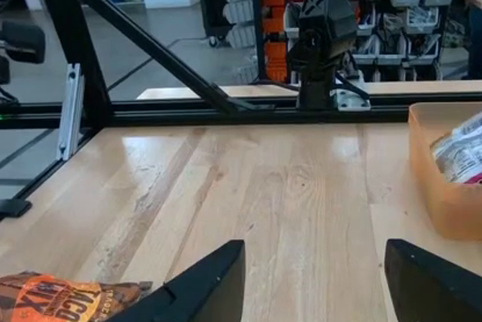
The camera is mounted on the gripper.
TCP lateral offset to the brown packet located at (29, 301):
0.207 metres left.
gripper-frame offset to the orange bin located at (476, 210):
0.165 metres right, 0.080 metres down and 0.209 metres forward.
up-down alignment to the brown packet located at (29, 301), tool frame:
0.130 metres down.
